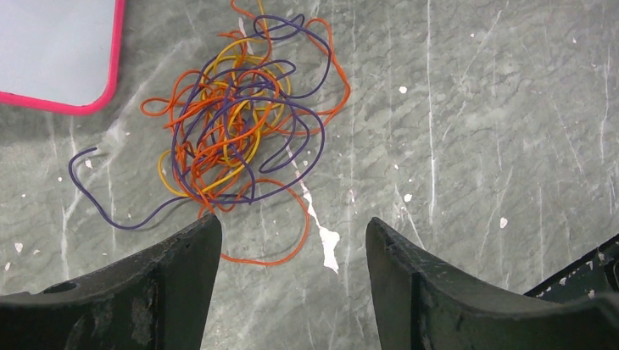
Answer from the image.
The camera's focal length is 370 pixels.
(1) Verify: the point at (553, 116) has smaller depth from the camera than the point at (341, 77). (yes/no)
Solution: no
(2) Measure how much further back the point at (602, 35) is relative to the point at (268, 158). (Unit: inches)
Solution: 5 in
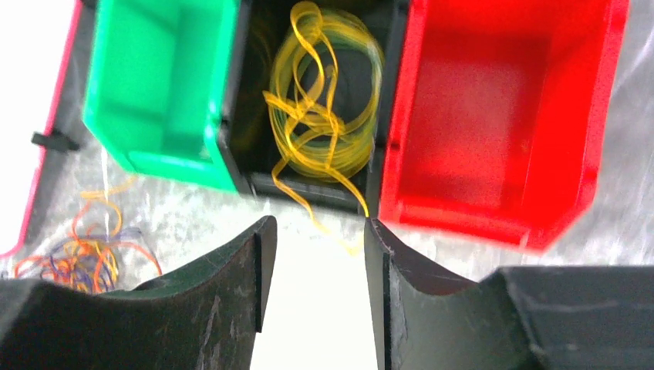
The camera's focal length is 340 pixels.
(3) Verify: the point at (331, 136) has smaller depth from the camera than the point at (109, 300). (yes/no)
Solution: no
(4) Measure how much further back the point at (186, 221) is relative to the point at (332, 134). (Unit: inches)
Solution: 2 in
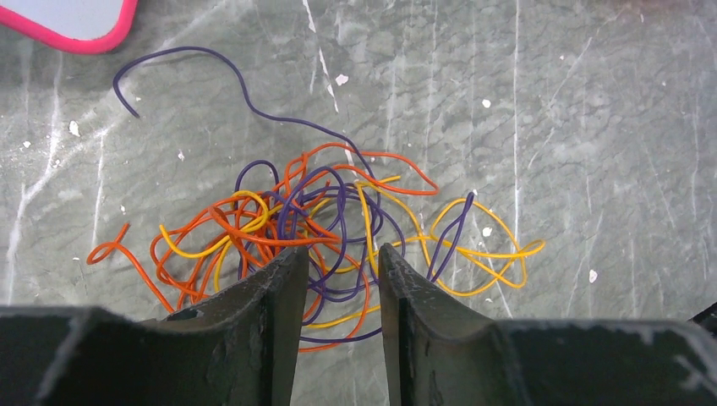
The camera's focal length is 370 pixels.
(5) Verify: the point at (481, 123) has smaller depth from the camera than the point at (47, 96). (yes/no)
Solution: no
